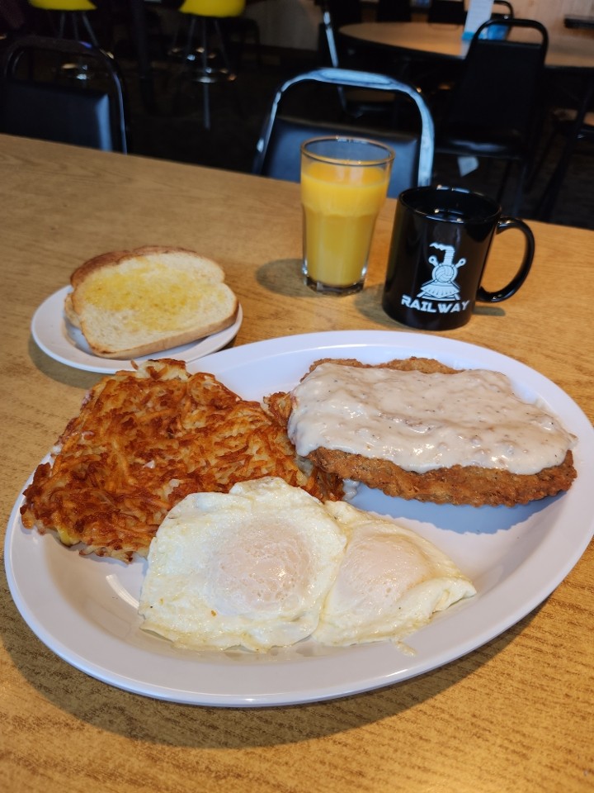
Roughly how far is the buttered toast slice at (148, 301) from the clear drinking glass at (341, 209) in the actual scene? Roughly is fine.
=> Straight line: 160 millimeters.
Depth of the clear drinking glass at (341, 209) from the viewer? Roughly is fine.
=> Looks like 632 millimeters.
What is the distance between the camera and the small white plate at (81, 353)? Roughly is fine.
=> 559 millimeters from the camera.
Relative to the camera, is the buttered toast slice at (148, 301) farther off than pixel (28, 232)? (Y/N)
=> N
